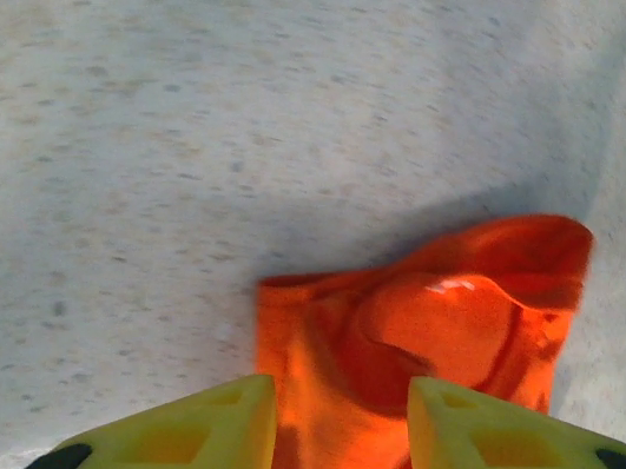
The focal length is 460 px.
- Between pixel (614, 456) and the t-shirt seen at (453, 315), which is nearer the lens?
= pixel (614, 456)
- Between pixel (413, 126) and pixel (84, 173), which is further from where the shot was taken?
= pixel (413, 126)
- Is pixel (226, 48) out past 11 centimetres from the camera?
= Yes.
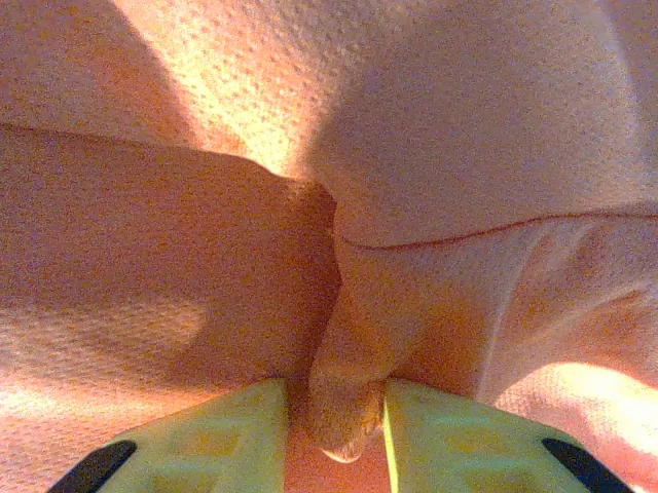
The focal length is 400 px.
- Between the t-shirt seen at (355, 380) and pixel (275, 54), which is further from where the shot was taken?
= t-shirt seen at (355, 380)
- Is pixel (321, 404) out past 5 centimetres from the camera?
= Yes.
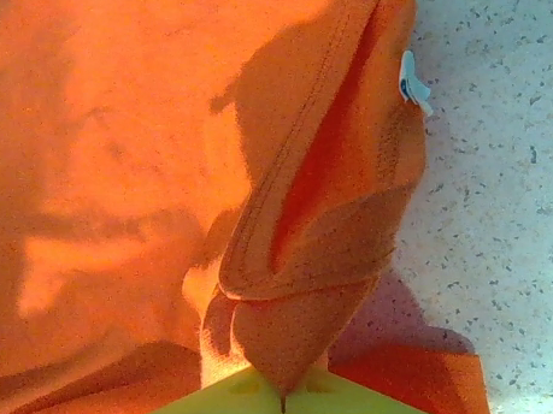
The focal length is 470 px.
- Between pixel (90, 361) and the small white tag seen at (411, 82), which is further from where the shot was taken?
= pixel (90, 361)
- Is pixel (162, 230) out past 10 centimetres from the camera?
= Yes.
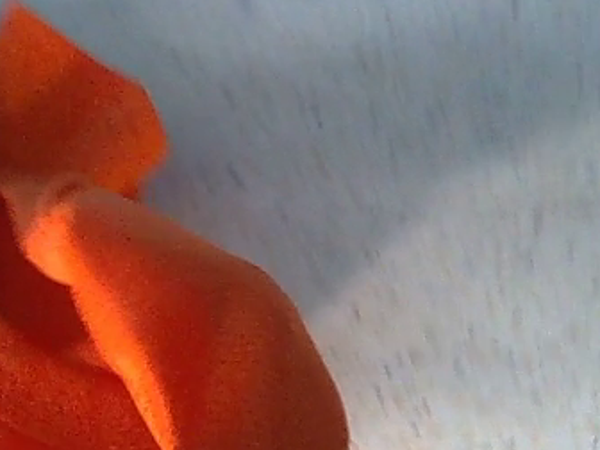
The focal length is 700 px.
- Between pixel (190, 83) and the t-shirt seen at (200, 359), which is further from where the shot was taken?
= pixel (190, 83)
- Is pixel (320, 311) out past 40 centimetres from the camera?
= No.
